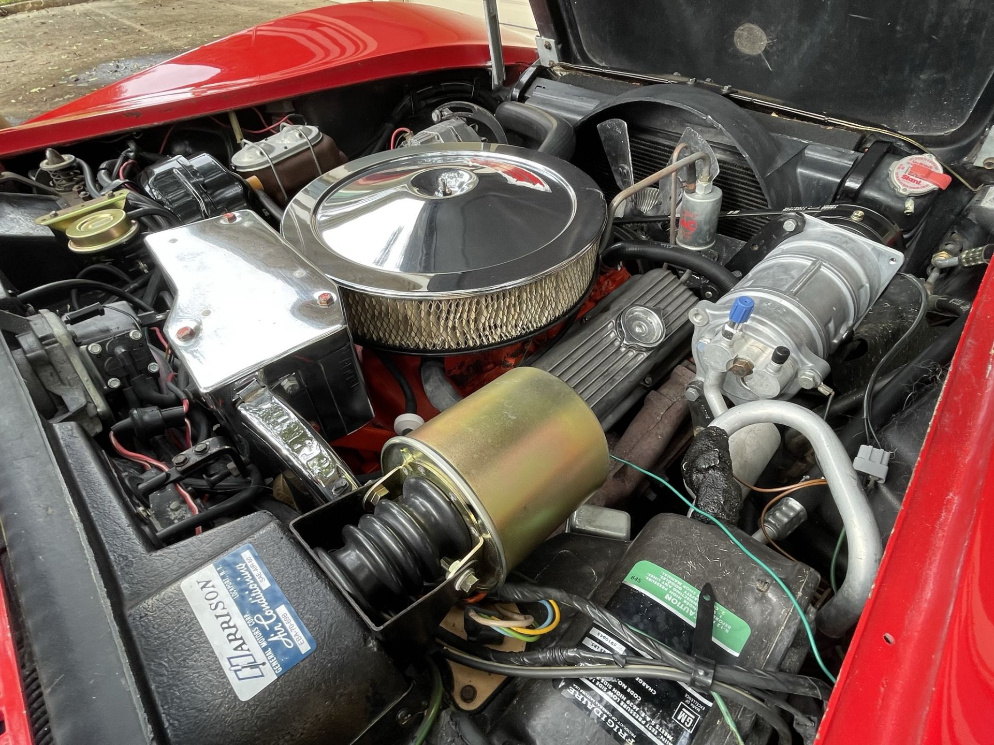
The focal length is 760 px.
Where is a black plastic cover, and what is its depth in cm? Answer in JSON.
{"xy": [194, 187], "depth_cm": 96.6}
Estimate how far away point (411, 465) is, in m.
0.611
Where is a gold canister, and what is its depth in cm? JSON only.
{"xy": [510, 461], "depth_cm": 60.0}
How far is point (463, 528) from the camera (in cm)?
58.8
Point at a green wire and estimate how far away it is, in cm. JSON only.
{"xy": [748, 554], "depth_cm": 61.6}
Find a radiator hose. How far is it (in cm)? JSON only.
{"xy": [673, 258], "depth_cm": 92.7}
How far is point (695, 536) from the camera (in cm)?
63.3
